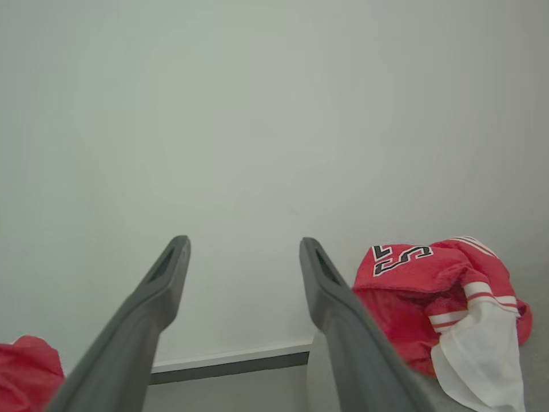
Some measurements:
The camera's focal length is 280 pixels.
What's the depth of pixel x=226, y=137 in this frame? 56.9 cm
Tell me how far into the scene pixel x=50, y=238 sits, measured from the camera. 58.6 cm
How far is pixel x=468, y=184 from where the picture was taken? 63.0 cm
In this photo, does pixel x=119, y=20 lie less than 37 cm from the point the shot was taken from? (Y/N) N
